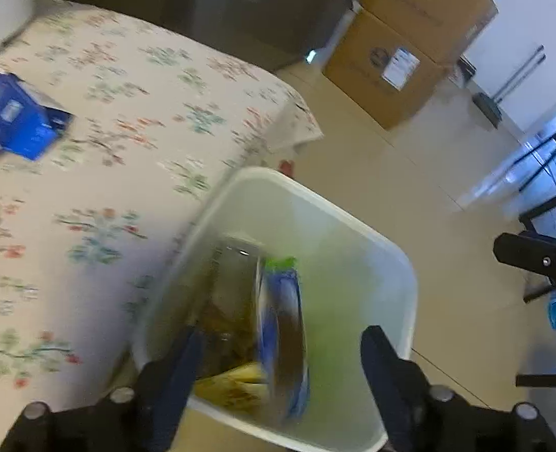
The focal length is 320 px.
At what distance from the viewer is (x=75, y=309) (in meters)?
0.137

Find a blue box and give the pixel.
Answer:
[281, 336]

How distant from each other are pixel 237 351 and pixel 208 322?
0.176 feet

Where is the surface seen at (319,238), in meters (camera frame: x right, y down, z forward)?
(0.045, 0.014, 0.346)

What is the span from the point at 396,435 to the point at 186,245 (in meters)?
0.176

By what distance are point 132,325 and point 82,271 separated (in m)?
0.041

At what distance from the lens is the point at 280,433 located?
188mm

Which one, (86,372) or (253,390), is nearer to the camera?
(86,372)

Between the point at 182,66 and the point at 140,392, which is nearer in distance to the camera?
the point at 140,392

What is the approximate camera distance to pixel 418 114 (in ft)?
4.068

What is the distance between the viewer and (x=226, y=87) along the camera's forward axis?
0.279m

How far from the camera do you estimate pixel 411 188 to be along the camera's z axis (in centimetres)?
88.3

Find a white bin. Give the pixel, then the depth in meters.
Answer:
(389, 258), 0.324 meters

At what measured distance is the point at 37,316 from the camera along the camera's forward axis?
0.413 feet

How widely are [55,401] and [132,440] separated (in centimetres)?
9.4

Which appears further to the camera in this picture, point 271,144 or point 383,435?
point 271,144

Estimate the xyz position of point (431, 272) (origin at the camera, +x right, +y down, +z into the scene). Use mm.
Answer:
(390, 113, 731)

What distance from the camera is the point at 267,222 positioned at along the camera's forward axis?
0.350 metres

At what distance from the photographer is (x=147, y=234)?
175 mm
